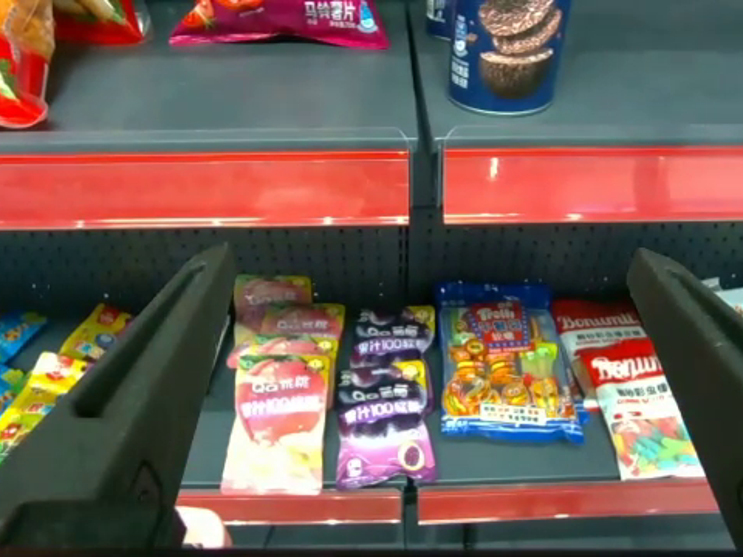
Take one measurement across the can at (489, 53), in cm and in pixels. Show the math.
True size: about 6.1 cm
Endpoints: (450, 50), (558, 59)
Size in the image = sqrt((558 - 450)^2 + (59 - 50)^2) = 108 px
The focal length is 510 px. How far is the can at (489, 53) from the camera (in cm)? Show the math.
Depth = focal length * true size / size in the image = 510 * 6.1 / 108 = 28.8 cm
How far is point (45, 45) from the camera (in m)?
0.322
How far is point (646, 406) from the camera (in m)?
0.592
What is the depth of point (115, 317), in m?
0.717
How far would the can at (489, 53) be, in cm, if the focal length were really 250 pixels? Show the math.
Depth = focal length * true size / size in the image = 250 * 6.1 / 108 = 14.1 cm
